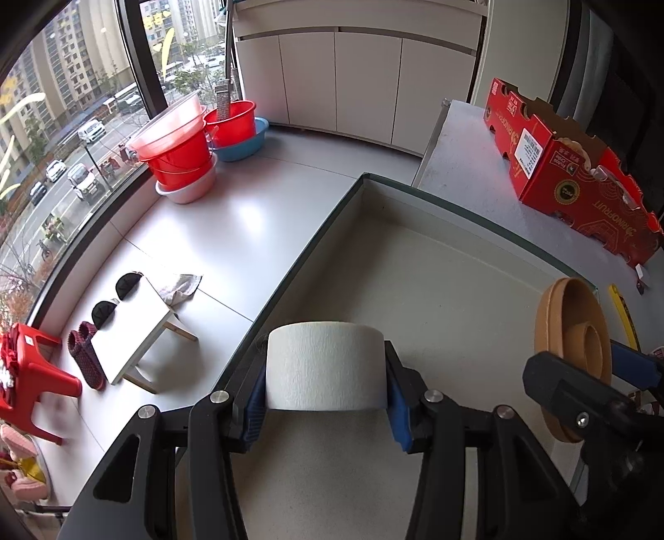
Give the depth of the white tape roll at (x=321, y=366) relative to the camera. The depth is 8.0 cm.
